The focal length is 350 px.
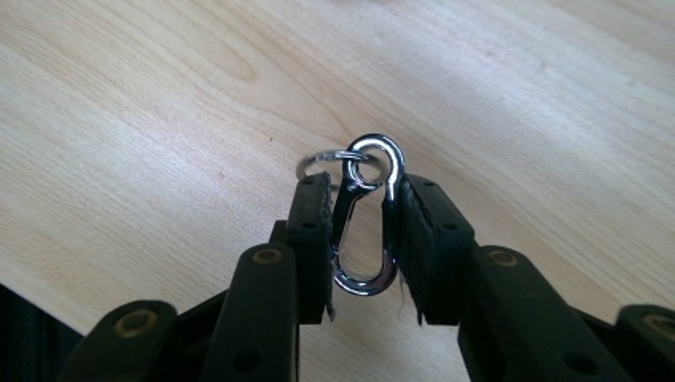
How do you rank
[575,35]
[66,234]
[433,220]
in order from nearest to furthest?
[433,220] < [575,35] < [66,234]

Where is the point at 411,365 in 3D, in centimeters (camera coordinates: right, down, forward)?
(3.1, 7.2, 14.2)

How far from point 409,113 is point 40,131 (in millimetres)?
151

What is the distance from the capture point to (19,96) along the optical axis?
0.465ft

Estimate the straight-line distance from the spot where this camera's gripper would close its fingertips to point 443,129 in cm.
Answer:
4.8

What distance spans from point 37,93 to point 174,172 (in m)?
0.066

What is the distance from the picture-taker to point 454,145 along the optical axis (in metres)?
0.132

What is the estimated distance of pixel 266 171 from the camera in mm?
138

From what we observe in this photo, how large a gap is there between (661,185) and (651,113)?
0.027 m

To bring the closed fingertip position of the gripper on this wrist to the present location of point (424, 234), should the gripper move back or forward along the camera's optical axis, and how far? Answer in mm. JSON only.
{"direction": "back", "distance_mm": 32}

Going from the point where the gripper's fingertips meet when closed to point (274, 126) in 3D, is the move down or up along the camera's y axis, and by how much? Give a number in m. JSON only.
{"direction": "up", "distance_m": 0.032}

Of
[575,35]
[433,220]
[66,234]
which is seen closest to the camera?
[433,220]

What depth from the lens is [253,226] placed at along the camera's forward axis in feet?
0.461

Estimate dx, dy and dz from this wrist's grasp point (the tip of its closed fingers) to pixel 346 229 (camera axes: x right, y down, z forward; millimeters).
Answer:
(-6, 6, 1)

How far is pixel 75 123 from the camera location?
14.1 centimetres

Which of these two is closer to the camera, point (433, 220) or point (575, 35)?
point (433, 220)

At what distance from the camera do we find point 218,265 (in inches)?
5.63

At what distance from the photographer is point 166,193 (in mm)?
141

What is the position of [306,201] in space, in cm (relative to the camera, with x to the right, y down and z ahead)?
(-0.8, 0.3, 8.9)

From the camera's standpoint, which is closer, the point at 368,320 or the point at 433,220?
the point at 433,220

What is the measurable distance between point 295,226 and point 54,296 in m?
0.139

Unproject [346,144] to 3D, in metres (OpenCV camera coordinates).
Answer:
(0.004, -0.018, 0.135)

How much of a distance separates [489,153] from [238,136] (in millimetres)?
98

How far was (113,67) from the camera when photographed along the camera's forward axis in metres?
0.138

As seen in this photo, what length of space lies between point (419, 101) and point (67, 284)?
0.166m

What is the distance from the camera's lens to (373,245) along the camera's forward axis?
136mm
